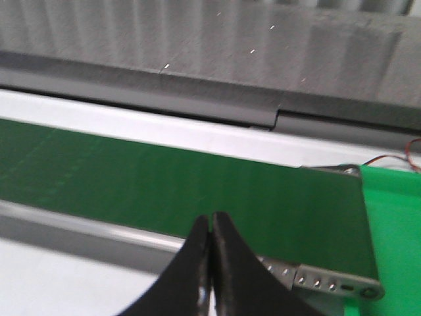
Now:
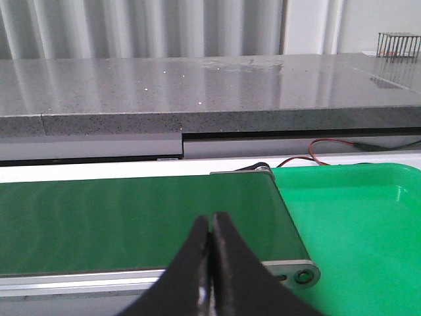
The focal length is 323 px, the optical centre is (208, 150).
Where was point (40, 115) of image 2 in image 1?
[159, 72]
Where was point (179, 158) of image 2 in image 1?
[270, 130]
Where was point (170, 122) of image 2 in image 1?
[270, 96]
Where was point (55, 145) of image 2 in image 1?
[167, 98]
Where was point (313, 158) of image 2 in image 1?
[408, 158]
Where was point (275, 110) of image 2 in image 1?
[381, 104]
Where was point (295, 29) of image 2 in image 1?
out of view
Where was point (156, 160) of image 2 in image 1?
[249, 127]
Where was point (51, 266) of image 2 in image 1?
[170, 226]
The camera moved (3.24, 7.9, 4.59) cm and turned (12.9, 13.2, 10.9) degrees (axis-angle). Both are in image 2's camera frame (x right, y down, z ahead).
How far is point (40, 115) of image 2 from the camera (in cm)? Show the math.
In image 1: (159, 72)
Lens distortion: small
With the camera's turn undone = (159, 72) rotated by (-12.9, -13.2, -10.9) degrees = (73, 162)
Disparity in y = 162 − 115 = 47 px
Pixels from centre = 162 − 150 = 12 px
Depth = (focal length × move down − pixels from centre × move ahead) / disparity = (323 × 7.9 − 12 × 4.59) / 47 = (2551.7 − 55.08) / 47 = 2496.62 / 47 = 53.1 cm
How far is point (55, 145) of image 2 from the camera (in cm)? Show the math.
In image 1: (167, 98)
Lens distortion: small
With the camera's turn undone = (167, 98) rotated by (-12.9, -13.2, -10.9) degrees = (86, 187)
Disparity in y = 187 − 145 = 42 px
Pixels from centre = 187 − 150 = 37 px
Depth = (focal length × move down − pixels from centre × move ahead) / disparity = (323 × 7.9 − 37 × 4.59) / 42 = (2551.7 − 169.83) / 42 = 2381.87 / 42 = 56.7 cm
